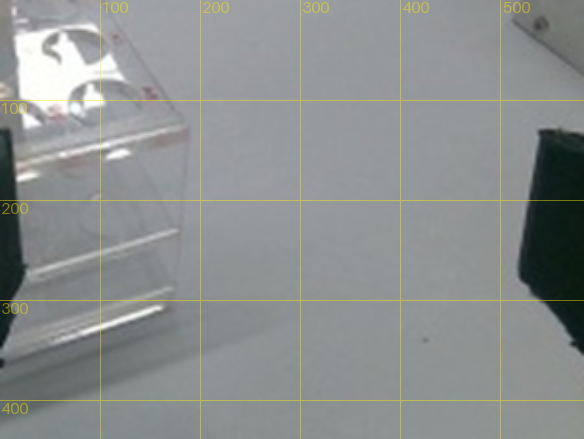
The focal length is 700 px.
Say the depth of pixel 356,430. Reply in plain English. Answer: Roughly 8 inches from the viewpoint.
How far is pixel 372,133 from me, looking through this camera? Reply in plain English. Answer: It's 11 inches away.
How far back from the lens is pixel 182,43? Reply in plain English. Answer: About 12 inches from the camera.
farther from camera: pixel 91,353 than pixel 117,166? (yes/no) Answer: yes
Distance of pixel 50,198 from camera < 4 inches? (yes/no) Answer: no
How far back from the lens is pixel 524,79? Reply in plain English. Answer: Its depth is about 13 inches.
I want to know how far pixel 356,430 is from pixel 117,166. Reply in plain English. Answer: That's roughly 4 inches.
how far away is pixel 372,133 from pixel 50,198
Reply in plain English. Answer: roughly 6 inches
